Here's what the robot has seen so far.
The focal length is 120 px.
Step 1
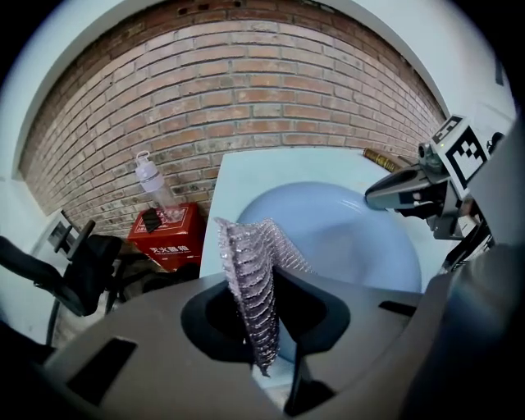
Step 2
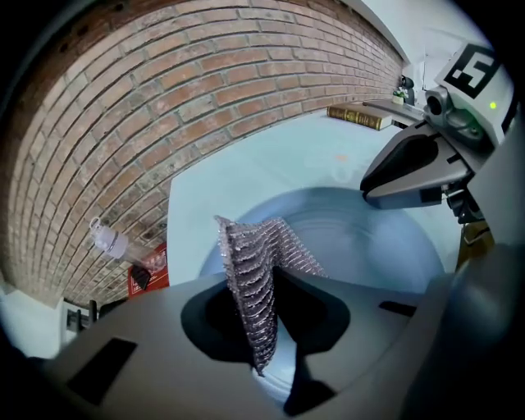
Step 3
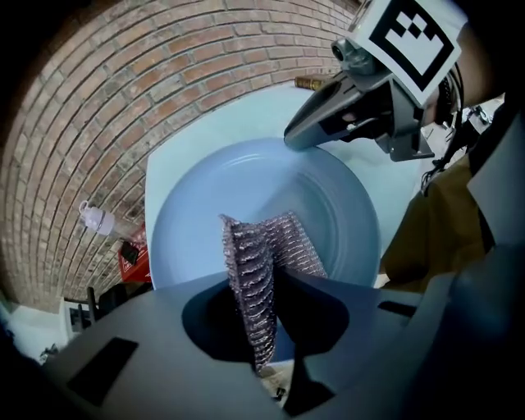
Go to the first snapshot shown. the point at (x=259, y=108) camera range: 0.406 m
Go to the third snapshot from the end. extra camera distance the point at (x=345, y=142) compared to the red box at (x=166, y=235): 0.093 m
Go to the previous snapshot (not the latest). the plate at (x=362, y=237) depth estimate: 0.116 m
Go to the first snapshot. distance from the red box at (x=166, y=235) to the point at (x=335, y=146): 0.924 m
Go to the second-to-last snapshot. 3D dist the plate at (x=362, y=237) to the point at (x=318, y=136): 0.308 m
